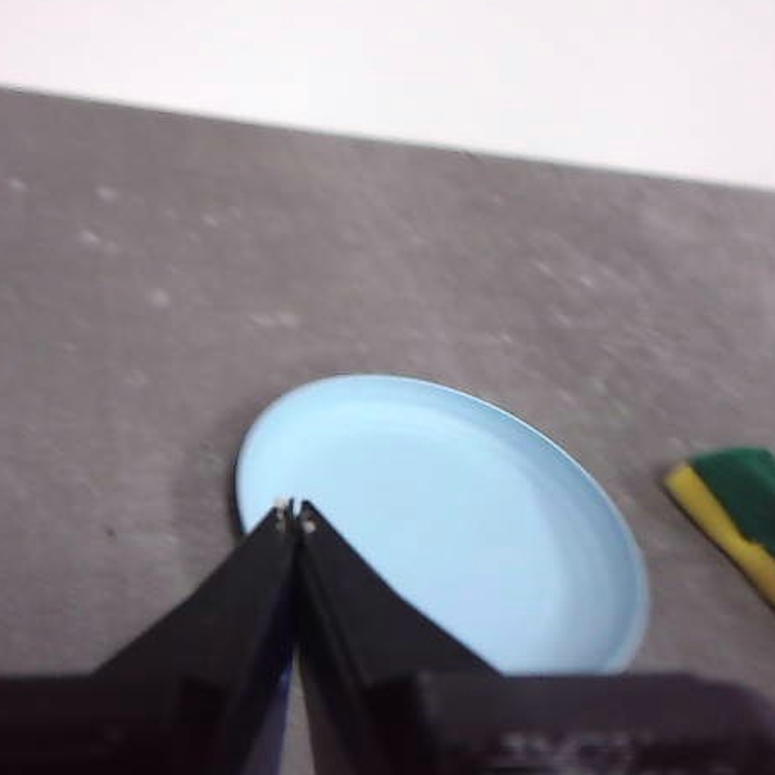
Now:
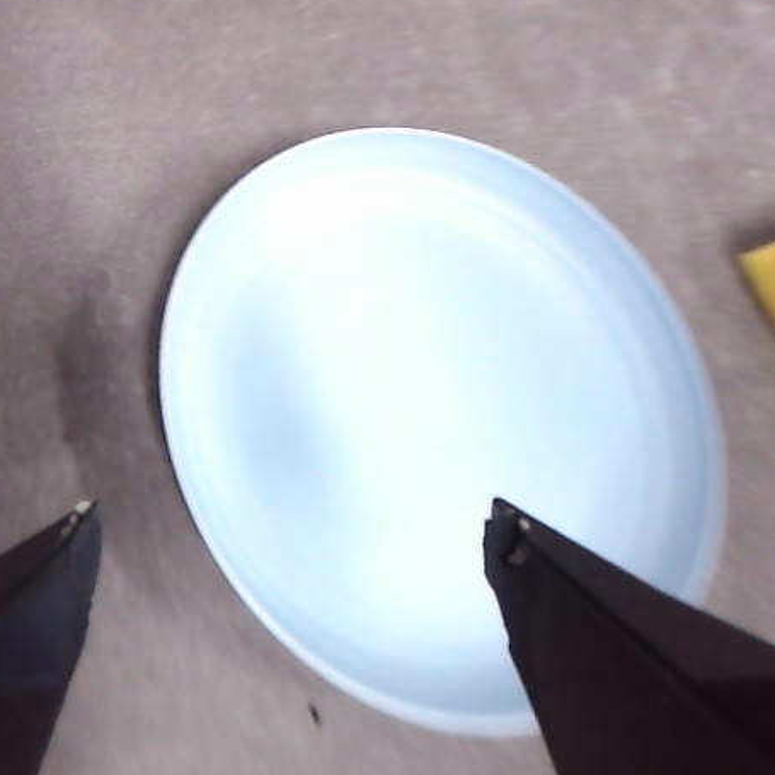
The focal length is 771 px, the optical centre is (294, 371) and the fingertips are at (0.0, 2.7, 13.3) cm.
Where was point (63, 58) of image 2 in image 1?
[194, 345]
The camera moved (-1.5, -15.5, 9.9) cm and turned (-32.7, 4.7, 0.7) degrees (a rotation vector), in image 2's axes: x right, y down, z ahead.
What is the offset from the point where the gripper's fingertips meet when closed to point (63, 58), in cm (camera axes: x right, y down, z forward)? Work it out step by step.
Match in image 1: (194, 345)
Lens distortion: small
Without the rotation = (194, 345) rotated by (32.7, -4.7, -0.7) degrees = (94, -165)
Parallax in y = -165 - 58 = -223 px
Pixels from centre = -165 - 371 = -536 px
Depth = (focal length * move down - pixels from centre * move ahead) / parallax = (771 * (-15.5) - (-536) * 9.9) / (-223) = (-11950.5 - (-5306.4)) / (-223) = -6644.1 / (-223) = 29.8 cm
Right of the camera = (x - centre x) * depth / focal length = (63 - 294) * 29.8 / 771 = -8.9 cm
Down from the camera = (y - centre y) * depth / focal length = (58 - 371) * 29.8 / 771 = -12.1 cm
From the fingertips = (right, down, depth) - fingertips = (-8.9, -12.1, 29.8) - (0.0, 2.7, 13.3) = (-8.9, -14.8, 16.5) cm
Would closing now pinch that exact spot? no
